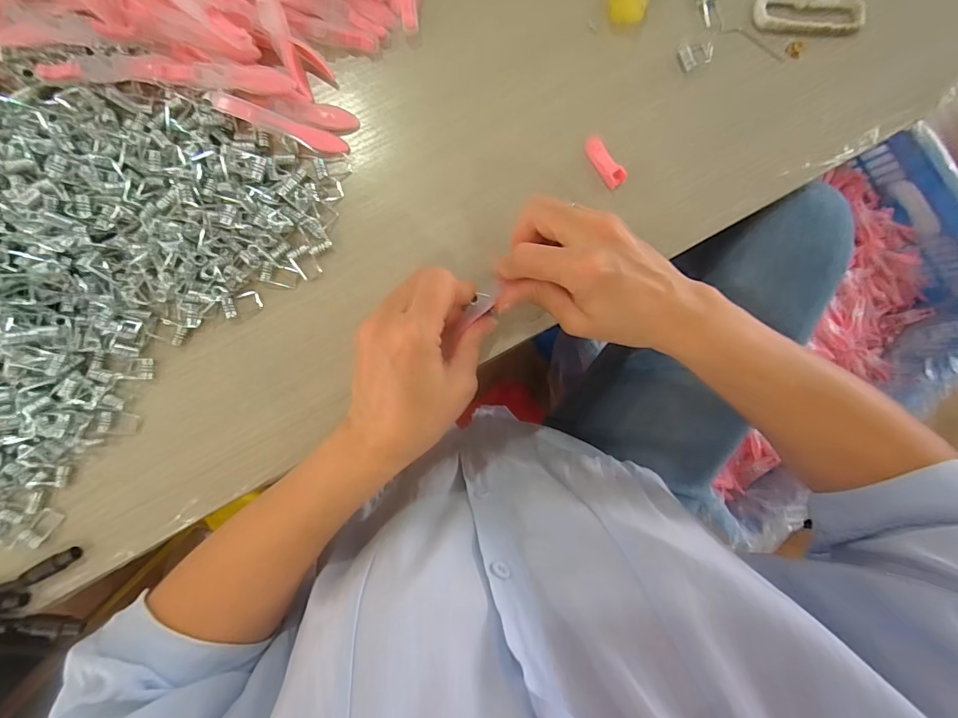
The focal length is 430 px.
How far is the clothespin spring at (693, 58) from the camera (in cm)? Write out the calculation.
Edge pixels: (676, 56), (713, 56)
Actual span ≈ 2.6 cm
Span in pixels = 713 - 676 = 37 px
Distance = focal length × actual span / span in pixels = 430 × 2.6 / 37 = 30.2 cm
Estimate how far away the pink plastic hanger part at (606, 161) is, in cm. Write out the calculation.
Edge pixels: (586, 140), (622, 184)
Actual span ≈ 3.9 cm
Span in pixels = √((622 - 586)² + (184 - 140)²) = 57 px
Distance = focal length × actual span / span in pixels = 430 × 3.9 / 57 = 29.4 cm
